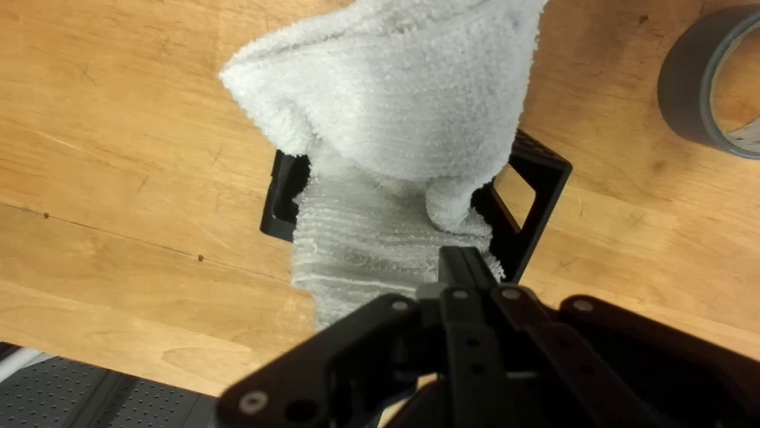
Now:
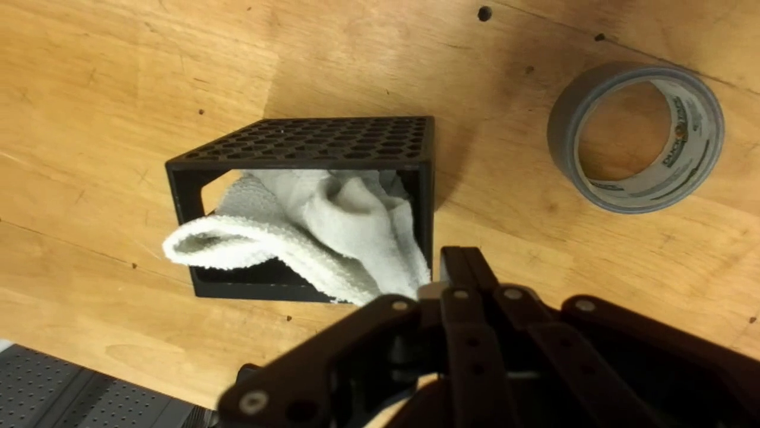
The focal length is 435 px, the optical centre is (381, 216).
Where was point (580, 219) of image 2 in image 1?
[687, 176]
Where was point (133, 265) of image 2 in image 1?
[199, 257]
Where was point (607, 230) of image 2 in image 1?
[714, 187]
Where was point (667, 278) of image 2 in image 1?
out of view
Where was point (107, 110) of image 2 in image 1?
[180, 85]
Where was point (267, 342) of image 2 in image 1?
hidden
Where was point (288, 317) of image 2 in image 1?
hidden
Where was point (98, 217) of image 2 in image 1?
[162, 206]
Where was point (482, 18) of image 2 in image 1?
out of view
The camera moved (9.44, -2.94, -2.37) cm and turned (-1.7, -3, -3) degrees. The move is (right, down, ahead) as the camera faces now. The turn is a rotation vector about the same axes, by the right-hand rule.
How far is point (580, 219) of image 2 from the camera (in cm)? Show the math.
In image 1: (687, 176)
Lens distortion: small
Corrected for the turn = (687, 176) rotated by (1.7, 3, 3) degrees = (725, 178)
Shift in x = 725 - 580 = 145 px
Pixels from centre = 725 - 381 = 344 px
Depth = (focal length × move right - pixels from centre × move ahead) / shift = (435 × 9.44 - 344 × (-2.37)) / 145 = (4106.4 - (-815.28)) / 145 = 4921.68 / 145 = 33.9 cm
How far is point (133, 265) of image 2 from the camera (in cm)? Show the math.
In image 1: (199, 257)
Lens distortion: small
Corrected for the turn = (199, 257) rotated by (1.7, 3, 3) degrees = (224, 235)
Shift in x = 224 - 133 = 91 px
Pixels from centre = 224 - 381 = -157 px
Depth = (focal length × move right - pixels from centre × move ahead) / shift = (435 × 9.44 - (-157) × (-2.37)) / 91 = (4106.4 - 372.09) / 91 = 3734.31 / 91 = 41.0 cm
